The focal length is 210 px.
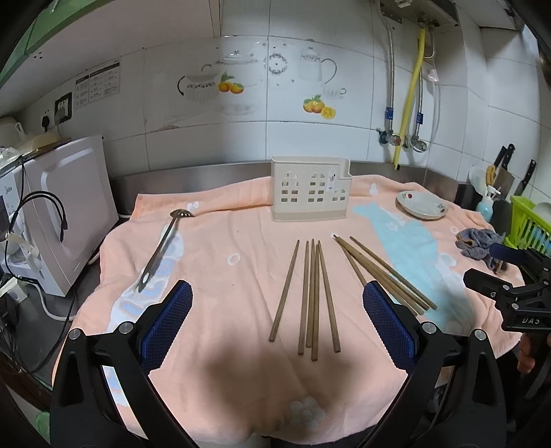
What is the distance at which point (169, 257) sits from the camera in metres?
0.36

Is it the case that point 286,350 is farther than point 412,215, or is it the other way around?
point 412,215

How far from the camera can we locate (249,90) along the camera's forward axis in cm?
46.3

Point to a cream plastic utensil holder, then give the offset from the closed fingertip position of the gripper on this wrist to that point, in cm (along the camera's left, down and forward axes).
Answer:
(310,193), offset (-7.4, -10.1, 34.0)

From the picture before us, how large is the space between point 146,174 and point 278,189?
1.156ft

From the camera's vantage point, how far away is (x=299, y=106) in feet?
1.67

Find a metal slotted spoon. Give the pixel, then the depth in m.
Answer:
(162, 246), 0.379 m

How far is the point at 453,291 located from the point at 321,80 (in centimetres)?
59.4

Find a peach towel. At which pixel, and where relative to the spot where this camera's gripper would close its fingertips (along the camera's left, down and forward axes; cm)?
(220, 310), offset (7.7, 8.5, 13.5)

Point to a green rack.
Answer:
(530, 224)

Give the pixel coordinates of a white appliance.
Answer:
(65, 214)

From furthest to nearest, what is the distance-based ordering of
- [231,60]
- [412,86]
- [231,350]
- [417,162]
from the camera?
[417,162] > [412,86] > [231,60] > [231,350]

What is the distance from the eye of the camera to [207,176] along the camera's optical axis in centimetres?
52.1

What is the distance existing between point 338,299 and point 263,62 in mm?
557

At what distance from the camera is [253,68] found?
43.3 centimetres

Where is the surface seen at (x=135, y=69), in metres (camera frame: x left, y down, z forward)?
(0.370, -0.400, 0.348)

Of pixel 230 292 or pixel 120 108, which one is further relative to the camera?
pixel 120 108

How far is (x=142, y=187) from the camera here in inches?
19.16

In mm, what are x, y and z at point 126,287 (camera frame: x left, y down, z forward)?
(247, 106, 270)

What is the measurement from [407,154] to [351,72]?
36.3 centimetres

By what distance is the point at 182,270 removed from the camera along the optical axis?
1.079ft

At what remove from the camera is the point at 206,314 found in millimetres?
258
